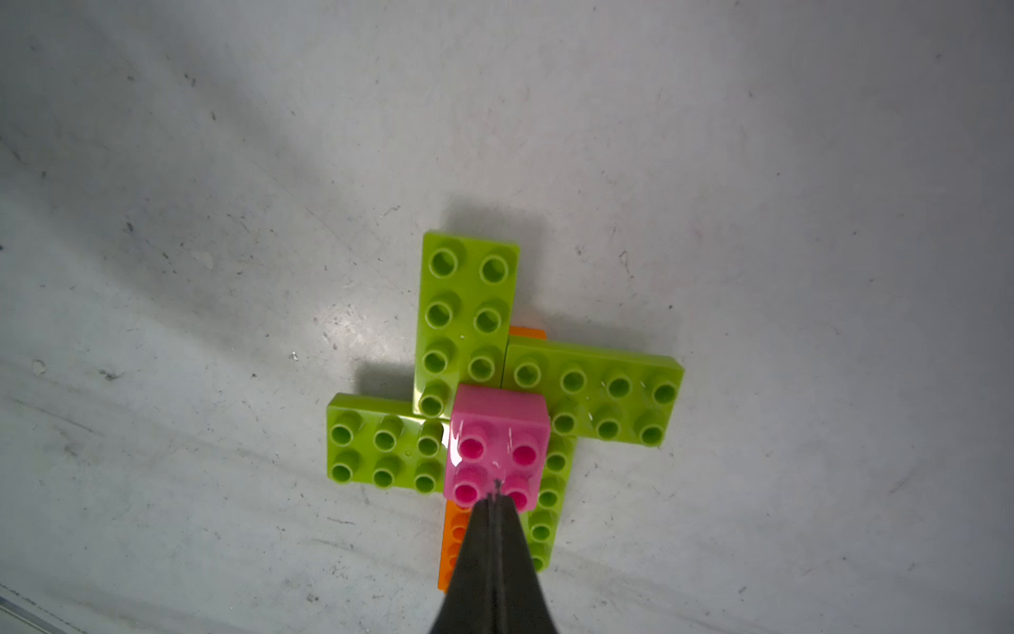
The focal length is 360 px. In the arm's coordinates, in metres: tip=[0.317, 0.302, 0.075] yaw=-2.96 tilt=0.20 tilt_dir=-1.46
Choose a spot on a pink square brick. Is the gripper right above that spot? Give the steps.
Pink square brick: pixel (498, 443)
Going straight down, the gripper lands at: (499, 469)
Gap right in the image: about -0.001 m
Gap up in the image: about 0.008 m
Image right, in the arm's axes = (cos(yaw), sin(yaw)) = (cos(-2.96), sin(-2.96)) = (-0.984, -0.181)
Image up, in the arm's axes = (-sin(yaw), cos(yaw)) = (0.181, -0.984)
Move = gap right * image right + gap up * image up = -0.001 * (-0.984, -0.181) + 0.008 * (0.181, -0.984) = (0.002, -0.008) m
Goal = tip + move = (0.317, 0.302) + (0.002, -0.008) = (0.319, 0.294) m
Length of the move = sqrt(0.002^2 + (-0.008)^2) = 0.008 m
Lined up (within 0.02 m)? 0.008 < 0.02, so yes
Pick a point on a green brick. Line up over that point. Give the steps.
Green brick: pixel (385, 450)
Going straight down, the gripper lands at: (499, 469)
Gap right in the image: about -0.042 m
Gap up in the image: about -0.005 m, ignoring height (the point only appears above the landing spot because of the viewpoint)
Image right, in the arm's axes = (cos(yaw), sin(yaw)) = (cos(-2.96), sin(-2.96)) = (-0.984, -0.181)
Image up, in the arm's axes = (-sin(yaw), cos(yaw)) = (0.181, -0.984)
Move = gap right * image right + gap up * image up = -0.042 * (-0.984, -0.181) + (-0.005) * (0.181, -0.984) = (0.040, 0.013) m
Goal = tip + move = (0.317, 0.302) + (0.040, 0.013) = (0.357, 0.315) m
Length of the move = sqrt(0.040^2 + 0.013^2) = 0.042 m
Already lined up (within 0.02 m)? 0.042 >= 0.02, so no
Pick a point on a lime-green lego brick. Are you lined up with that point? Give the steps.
Lime-green lego brick: pixel (470, 269)
Going straight down, the gripper lands at: (499, 469)
Gap right in the image: about -0.010 m
Gap up in the image: about 0.058 m
Image right, in the arm's axes = (cos(yaw), sin(yaw)) = (cos(-2.96), sin(-2.96)) = (-0.984, -0.181)
Image up, in the arm's axes = (-sin(yaw), cos(yaw)) = (0.181, -0.984)
Move = gap right * image right + gap up * image up = -0.010 * (-0.984, -0.181) + 0.058 * (0.181, -0.984) = (0.020, -0.055) m
Goal = tip + move = (0.317, 0.302) + (0.020, -0.055) = (0.337, 0.247) m
Length of the move = sqrt(0.020^2 + (-0.055)^2) = 0.059 m
Lined up (within 0.02 m)? 0.059 >= 0.02, so no
